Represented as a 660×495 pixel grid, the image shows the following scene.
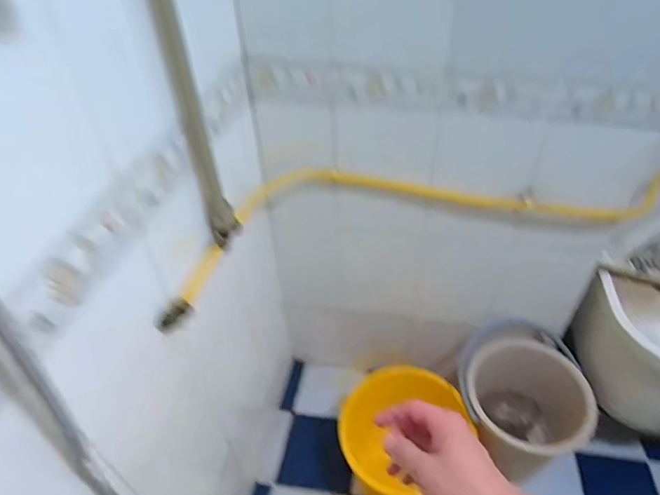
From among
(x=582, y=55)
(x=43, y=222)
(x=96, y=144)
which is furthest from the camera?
(x=582, y=55)

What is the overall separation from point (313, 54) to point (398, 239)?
0.509 meters

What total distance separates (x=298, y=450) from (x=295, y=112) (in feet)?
3.027

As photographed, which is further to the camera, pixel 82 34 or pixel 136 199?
pixel 136 199

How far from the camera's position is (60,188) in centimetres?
44.4

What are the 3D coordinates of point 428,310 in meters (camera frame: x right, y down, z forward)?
(0.278, 0.175, 1.228)

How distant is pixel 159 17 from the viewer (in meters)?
0.537

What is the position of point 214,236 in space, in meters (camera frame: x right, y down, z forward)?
(-0.189, -0.018, 0.770)

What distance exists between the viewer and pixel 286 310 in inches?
50.67

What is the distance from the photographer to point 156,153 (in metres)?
0.592

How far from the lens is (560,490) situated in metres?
1.223

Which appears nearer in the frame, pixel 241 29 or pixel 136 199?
pixel 136 199

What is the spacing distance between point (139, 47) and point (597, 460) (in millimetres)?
1438

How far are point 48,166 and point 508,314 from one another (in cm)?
106.2

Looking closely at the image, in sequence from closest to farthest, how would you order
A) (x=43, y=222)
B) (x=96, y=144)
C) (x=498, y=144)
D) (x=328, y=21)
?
(x=43, y=222) < (x=96, y=144) < (x=328, y=21) < (x=498, y=144)

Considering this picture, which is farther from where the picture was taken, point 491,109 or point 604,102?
point 491,109

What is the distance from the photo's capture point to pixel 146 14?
1.718ft

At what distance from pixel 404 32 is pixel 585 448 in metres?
1.190

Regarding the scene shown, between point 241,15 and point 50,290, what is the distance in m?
0.547

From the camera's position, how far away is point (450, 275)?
1151mm

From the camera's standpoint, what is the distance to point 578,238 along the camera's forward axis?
98.5 centimetres

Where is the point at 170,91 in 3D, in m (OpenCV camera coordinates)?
(-0.202, -0.200, 0.597)

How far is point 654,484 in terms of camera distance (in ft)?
3.832
